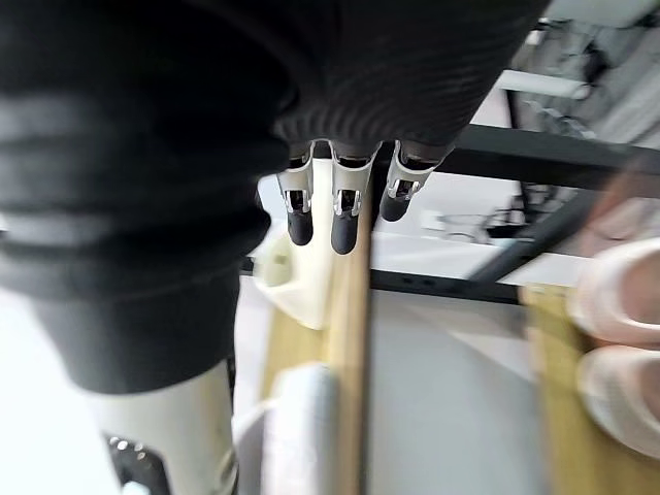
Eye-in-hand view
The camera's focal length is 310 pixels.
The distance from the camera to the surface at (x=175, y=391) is 0.062 metres.
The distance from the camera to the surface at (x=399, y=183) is 0.144 metres.
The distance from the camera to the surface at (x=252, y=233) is 0.060 metres.
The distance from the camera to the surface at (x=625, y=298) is 0.305 metres.
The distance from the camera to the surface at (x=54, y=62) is 0.033 metres.
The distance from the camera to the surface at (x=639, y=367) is 0.279 metres.
